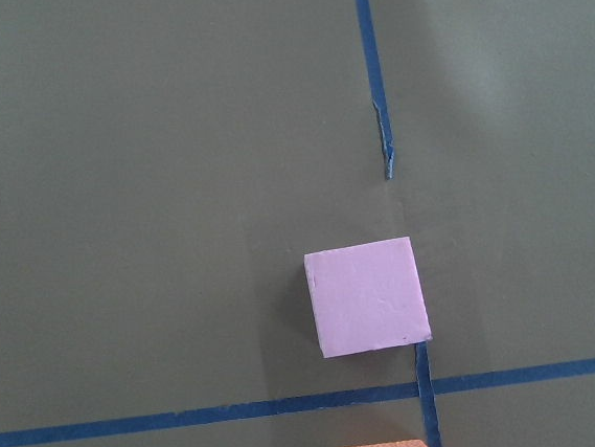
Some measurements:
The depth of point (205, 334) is 13.0 in.
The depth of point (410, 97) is 14.0 in.
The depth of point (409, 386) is 12.8 in.
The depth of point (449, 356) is 12.9 in.
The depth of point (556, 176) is 13.6 in.
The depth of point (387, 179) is 13.6 in.
